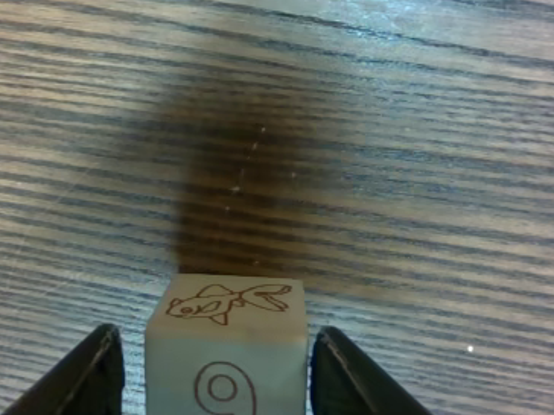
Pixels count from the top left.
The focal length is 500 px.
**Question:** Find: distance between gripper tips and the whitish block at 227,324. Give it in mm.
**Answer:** 7 millimetres

